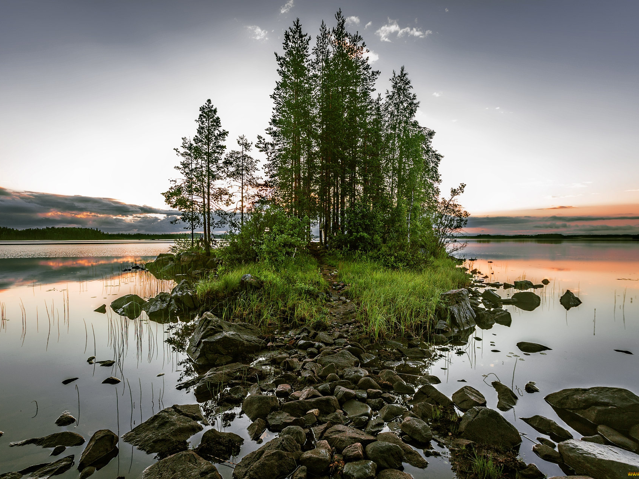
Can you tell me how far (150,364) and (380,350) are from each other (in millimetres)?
5737

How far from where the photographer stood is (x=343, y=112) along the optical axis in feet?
72.5

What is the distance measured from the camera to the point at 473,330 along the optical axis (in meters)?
9.12

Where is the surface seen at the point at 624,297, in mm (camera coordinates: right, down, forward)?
(15835, 3005, 13684)

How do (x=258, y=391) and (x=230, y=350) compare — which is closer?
(x=258, y=391)

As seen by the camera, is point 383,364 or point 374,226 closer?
point 383,364

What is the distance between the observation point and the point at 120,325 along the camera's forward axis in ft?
31.4

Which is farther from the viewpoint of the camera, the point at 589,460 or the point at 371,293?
the point at 371,293

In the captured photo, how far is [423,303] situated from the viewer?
376 inches

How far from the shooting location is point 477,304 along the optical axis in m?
11.9

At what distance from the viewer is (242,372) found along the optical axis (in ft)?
19.3

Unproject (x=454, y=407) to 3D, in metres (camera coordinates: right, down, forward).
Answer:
(2.27, 2.81, 4.48)

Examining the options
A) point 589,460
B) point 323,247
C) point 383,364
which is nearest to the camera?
point 589,460

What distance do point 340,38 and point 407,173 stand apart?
1280cm

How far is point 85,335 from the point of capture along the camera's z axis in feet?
28.1

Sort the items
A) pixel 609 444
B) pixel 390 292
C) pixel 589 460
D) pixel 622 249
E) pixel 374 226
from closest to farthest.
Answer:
pixel 589 460 < pixel 609 444 < pixel 390 292 < pixel 374 226 < pixel 622 249

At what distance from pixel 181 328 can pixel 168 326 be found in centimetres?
63

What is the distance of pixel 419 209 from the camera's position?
2108 cm

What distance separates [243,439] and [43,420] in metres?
3.36

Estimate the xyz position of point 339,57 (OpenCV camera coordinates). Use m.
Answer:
(1.73, -15.15, 22.36)

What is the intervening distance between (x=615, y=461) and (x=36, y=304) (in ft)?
61.4

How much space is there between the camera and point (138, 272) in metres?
24.9

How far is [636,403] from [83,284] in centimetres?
2438
